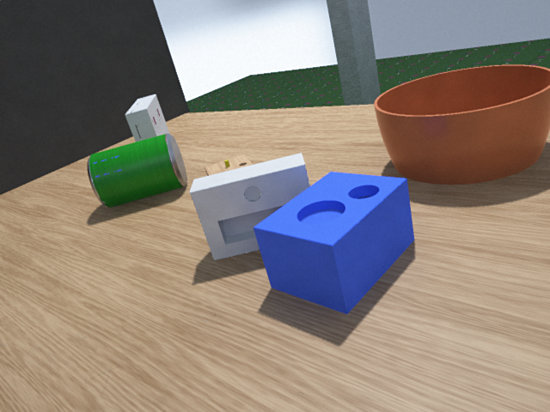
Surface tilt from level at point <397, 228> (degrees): 90°
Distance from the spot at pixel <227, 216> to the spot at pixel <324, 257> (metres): 0.13m
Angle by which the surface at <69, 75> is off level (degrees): 90°
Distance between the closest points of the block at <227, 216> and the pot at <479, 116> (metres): 0.10m
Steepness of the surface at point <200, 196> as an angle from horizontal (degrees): 90°
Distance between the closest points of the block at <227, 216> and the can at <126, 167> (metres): 0.16m
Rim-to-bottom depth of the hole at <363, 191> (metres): 0.01m
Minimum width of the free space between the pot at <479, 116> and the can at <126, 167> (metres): 0.25m
